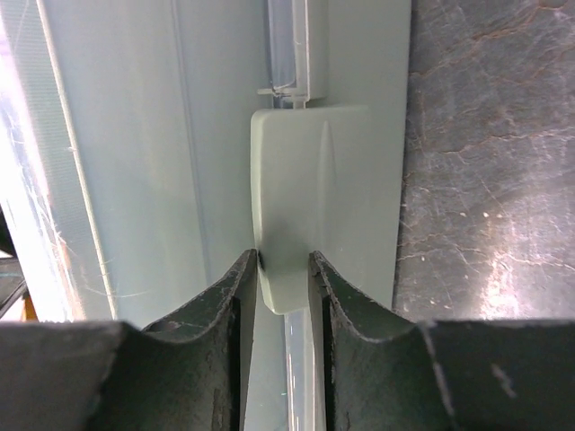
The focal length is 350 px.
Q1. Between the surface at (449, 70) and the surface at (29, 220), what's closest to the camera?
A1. surface at (29, 220)

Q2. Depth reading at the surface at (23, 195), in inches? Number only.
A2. 4.9

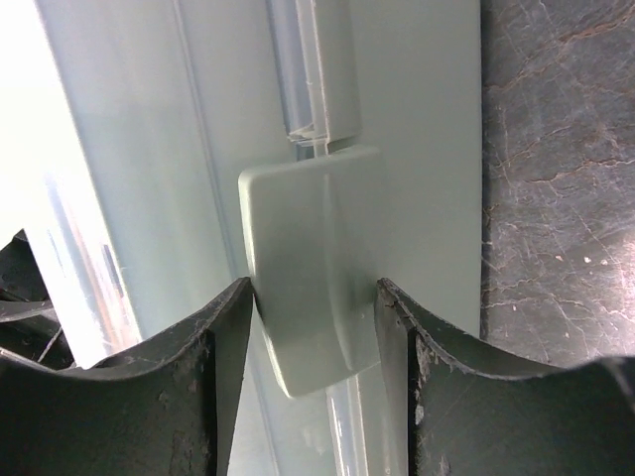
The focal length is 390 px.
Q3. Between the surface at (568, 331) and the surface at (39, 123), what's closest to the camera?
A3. surface at (39, 123)

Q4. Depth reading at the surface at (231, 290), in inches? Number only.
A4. 5.1

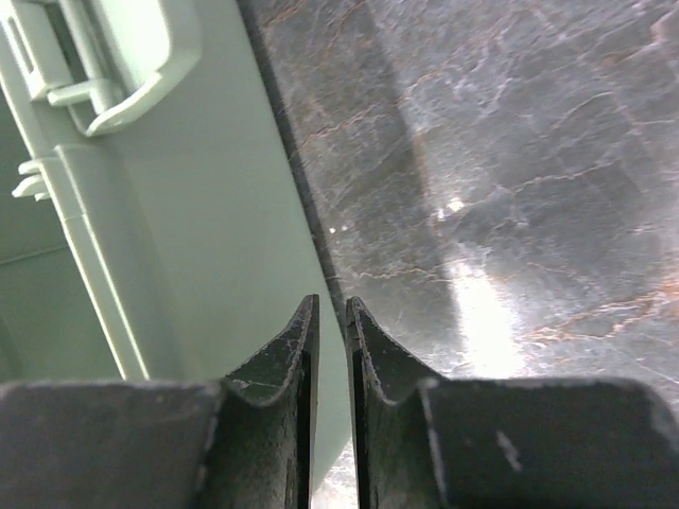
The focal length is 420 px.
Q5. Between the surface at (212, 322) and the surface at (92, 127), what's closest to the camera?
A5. surface at (92, 127)

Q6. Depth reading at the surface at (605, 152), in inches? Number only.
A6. 5.1

